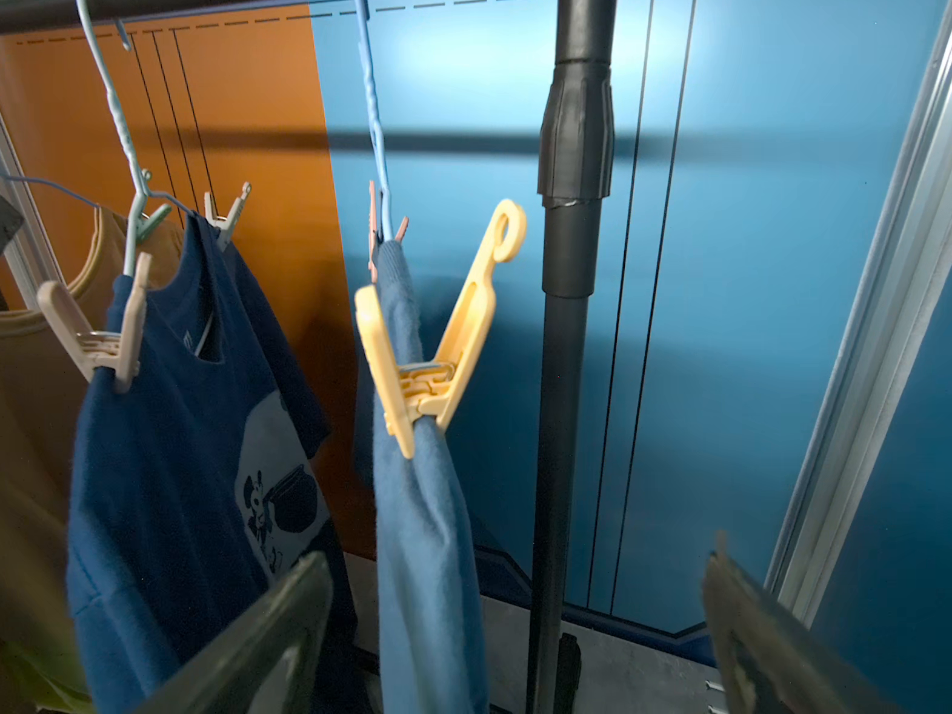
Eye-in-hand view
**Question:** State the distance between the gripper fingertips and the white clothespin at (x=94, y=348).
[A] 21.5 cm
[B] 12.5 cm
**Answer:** A

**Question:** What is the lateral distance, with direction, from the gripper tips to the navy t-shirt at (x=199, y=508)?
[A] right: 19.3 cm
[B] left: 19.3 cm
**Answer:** B

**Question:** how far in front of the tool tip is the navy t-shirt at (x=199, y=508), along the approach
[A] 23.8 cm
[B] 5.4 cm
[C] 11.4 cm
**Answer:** C

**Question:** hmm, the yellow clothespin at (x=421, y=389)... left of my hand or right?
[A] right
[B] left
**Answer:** B

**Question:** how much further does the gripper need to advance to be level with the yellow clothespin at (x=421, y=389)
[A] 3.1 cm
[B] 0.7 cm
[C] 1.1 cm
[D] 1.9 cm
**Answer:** A

